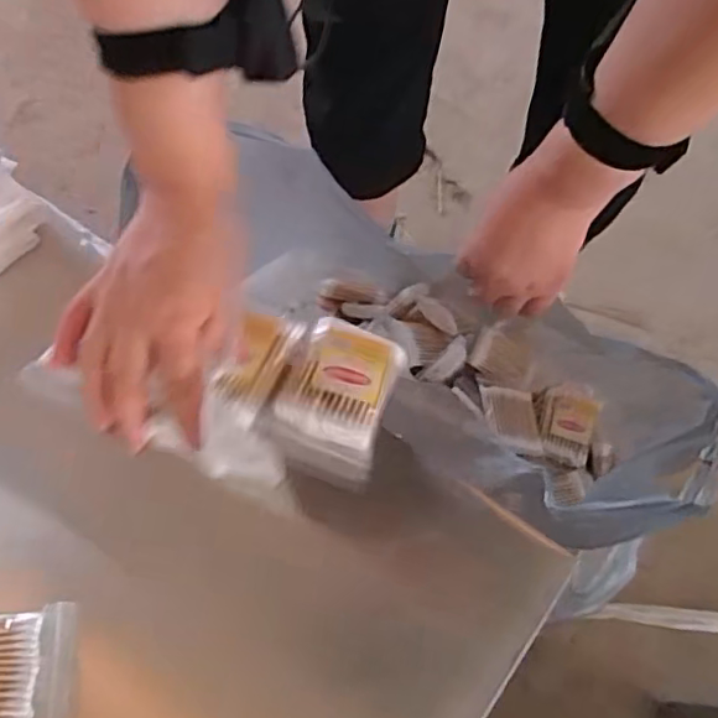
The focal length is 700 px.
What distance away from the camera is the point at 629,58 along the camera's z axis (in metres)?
0.38

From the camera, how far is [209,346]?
40.0 cm

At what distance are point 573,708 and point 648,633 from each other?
12.4 centimetres

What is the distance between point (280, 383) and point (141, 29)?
0.20 metres

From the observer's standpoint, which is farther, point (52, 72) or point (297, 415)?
point (52, 72)

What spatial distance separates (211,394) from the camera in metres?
0.39

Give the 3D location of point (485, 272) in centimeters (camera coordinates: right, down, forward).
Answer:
(8.8, -5.9, 49.5)

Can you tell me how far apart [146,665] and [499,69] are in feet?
3.08

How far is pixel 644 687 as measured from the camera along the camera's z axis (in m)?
0.76

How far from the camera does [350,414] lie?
401 millimetres

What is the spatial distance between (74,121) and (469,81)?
0.61 m

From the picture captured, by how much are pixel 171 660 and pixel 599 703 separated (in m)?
0.47

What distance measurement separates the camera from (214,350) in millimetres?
405

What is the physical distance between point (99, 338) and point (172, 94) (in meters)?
0.14

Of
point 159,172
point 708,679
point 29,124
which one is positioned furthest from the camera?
point 29,124

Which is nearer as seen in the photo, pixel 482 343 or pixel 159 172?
pixel 159 172

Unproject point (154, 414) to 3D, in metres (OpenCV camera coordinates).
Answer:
(-0.119, 0.032, 0.397)

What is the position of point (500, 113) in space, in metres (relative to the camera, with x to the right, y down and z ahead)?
(0.205, -0.356, 1.047)

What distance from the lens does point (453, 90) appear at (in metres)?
1.08

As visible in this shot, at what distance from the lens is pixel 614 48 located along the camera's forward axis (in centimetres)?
39.0

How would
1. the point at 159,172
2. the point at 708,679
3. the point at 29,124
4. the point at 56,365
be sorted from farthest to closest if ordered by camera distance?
the point at 29,124
the point at 708,679
the point at 56,365
the point at 159,172

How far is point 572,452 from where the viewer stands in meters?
0.71
